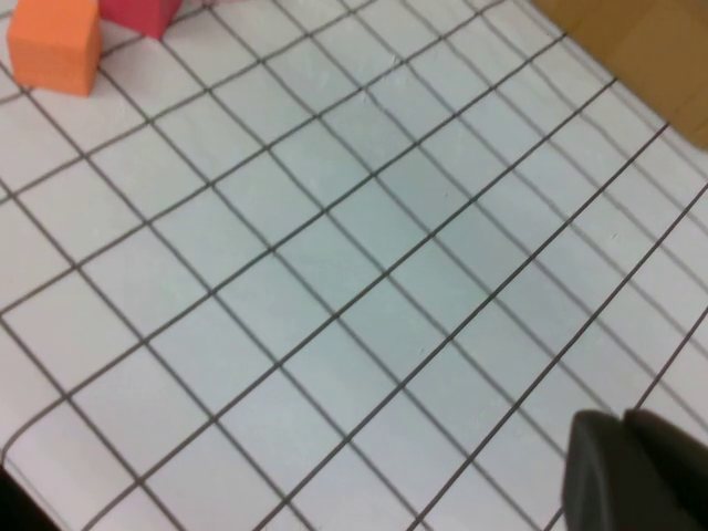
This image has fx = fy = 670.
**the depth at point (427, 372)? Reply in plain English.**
Point (427, 372) has a depth from the camera of 34.0 cm.

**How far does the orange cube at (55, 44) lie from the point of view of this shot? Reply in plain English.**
In camera coordinates, the orange cube at (55, 44) has a depth of 32.1 cm.

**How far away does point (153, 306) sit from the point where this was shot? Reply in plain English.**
The camera's distance to point (153, 306) comes out to 31.4 cm.

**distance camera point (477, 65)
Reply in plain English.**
The depth at point (477, 65) is 44.3 cm.

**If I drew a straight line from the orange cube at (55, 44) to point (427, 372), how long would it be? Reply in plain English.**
The direct distance between the orange cube at (55, 44) and point (427, 372) works out to 23.9 cm.

